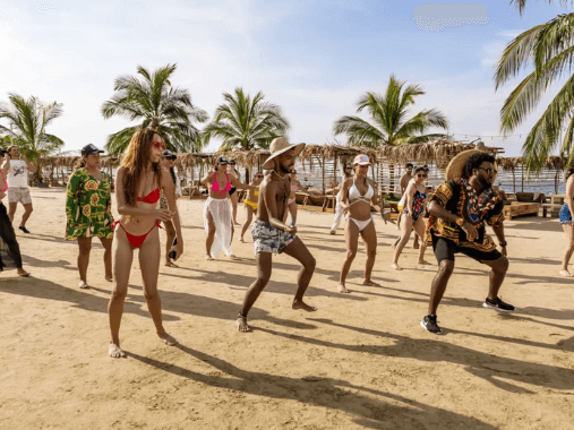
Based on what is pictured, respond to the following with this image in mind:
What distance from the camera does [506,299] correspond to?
5.50 meters

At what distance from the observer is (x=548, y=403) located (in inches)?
115

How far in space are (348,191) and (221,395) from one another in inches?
134

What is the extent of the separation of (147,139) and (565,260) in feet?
20.5

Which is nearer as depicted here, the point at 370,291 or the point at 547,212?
the point at 370,291

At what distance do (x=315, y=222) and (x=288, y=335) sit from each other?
1066 cm

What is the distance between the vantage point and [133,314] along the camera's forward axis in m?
4.89

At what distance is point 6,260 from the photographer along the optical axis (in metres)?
6.46

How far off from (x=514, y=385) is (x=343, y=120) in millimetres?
23998

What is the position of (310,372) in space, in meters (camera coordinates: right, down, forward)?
(0.18, 1.19, 3.45)

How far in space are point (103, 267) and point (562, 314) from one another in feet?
20.9

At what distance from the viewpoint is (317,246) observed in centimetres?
1003

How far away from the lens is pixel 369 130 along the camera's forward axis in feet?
84.5

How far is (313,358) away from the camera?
12.2ft

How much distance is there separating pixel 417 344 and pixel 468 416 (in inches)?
47.5

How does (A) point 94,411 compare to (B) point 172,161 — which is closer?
(A) point 94,411

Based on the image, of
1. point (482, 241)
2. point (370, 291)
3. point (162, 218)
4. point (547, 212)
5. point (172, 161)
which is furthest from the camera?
point (547, 212)

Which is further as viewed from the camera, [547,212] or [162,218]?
[547,212]

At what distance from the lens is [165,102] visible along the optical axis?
2938 centimetres

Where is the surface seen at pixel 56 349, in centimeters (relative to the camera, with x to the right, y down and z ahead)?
(-194, 113, 395)

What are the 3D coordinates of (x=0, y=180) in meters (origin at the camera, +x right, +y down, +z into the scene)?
(-3.78, -0.46, 6.24)

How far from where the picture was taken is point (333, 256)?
877 centimetres

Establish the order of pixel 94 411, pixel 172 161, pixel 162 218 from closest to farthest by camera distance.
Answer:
pixel 94 411, pixel 162 218, pixel 172 161
